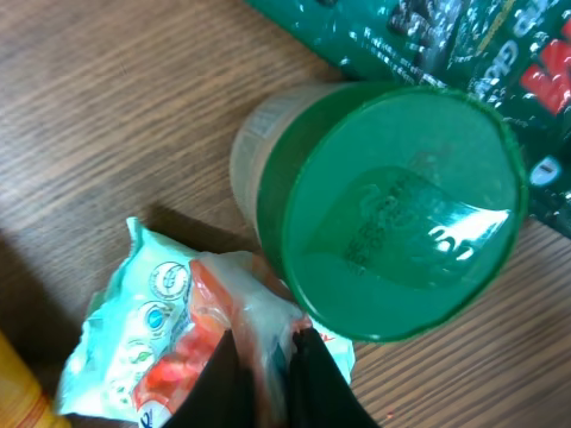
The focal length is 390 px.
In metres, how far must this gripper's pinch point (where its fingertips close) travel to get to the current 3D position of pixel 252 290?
0.015

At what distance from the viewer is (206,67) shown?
0.151 metres

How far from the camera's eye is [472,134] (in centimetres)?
8.8

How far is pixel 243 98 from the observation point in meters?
0.158

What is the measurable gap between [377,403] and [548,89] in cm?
18.7

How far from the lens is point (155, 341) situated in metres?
0.143

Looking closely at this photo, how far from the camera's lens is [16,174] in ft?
0.472

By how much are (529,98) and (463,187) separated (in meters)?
0.116

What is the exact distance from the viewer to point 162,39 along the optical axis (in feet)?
0.472

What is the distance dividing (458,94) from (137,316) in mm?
125

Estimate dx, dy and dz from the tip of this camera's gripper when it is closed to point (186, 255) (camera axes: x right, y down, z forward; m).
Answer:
(-0.034, -0.018, 0.052)

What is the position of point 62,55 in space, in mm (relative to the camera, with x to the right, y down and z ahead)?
(-81, -58, 137)

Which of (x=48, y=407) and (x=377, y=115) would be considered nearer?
(x=377, y=115)

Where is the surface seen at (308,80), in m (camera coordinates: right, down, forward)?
(0.010, -0.056, 0.162)

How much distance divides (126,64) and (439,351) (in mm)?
221

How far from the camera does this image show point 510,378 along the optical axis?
0.832 ft

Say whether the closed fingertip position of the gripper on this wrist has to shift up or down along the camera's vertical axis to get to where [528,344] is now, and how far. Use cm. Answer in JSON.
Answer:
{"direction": "down", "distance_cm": 4.9}

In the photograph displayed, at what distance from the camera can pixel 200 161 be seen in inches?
6.32

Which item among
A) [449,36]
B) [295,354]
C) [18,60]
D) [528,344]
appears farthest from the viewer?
[528,344]

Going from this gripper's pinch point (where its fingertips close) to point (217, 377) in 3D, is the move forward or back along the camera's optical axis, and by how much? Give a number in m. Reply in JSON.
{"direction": "back", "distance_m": 0.027}

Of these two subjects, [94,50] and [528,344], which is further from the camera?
[528,344]

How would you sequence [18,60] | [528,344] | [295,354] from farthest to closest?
1. [528,344]
2. [18,60]
3. [295,354]

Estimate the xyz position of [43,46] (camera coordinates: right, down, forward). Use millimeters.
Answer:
(-87, -60, 135)

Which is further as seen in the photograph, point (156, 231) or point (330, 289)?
point (156, 231)

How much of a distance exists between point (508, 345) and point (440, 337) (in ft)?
0.174

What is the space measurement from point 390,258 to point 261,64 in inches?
3.96

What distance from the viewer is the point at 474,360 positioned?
0.239 meters
